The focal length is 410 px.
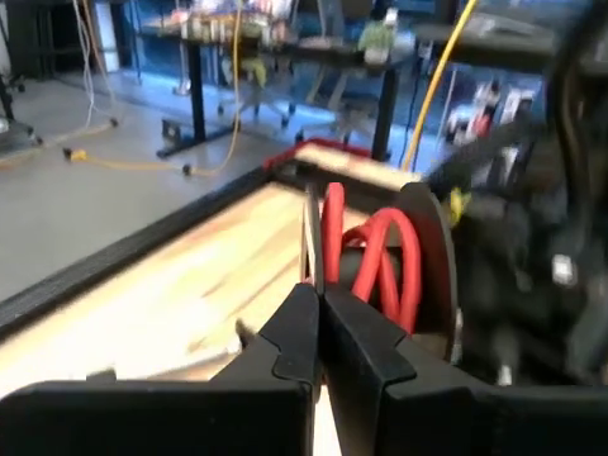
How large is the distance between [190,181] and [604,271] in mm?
2542

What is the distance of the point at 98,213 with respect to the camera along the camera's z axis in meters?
2.15

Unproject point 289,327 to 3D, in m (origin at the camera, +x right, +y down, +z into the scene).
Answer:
(-0.003, 0.019, 0.076)

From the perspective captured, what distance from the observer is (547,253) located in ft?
0.51

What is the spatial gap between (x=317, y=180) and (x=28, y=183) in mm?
2471

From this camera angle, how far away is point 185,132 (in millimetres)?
3131

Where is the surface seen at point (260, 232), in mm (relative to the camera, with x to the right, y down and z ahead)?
(-59, 6, 546)

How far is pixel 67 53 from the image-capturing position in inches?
172.81

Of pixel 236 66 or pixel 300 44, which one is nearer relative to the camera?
pixel 300 44

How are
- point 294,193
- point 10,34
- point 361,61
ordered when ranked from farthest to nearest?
point 10,34, point 361,61, point 294,193

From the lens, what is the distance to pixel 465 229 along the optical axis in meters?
0.16

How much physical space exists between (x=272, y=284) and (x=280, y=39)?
1970mm

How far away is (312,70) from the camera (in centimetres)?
311.2

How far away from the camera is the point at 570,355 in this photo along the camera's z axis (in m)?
0.16

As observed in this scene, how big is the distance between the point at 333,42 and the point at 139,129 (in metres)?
1.99

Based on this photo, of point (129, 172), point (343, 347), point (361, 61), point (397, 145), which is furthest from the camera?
point (397, 145)

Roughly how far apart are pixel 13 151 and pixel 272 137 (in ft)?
6.32

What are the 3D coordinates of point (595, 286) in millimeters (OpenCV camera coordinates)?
(115, 23, 170)

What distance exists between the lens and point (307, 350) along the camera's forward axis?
68mm

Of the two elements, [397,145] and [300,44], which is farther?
[397,145]

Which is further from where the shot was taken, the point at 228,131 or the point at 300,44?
the point at 228,131

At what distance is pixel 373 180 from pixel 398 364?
63.6 centimetres

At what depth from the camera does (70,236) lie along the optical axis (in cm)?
196.0
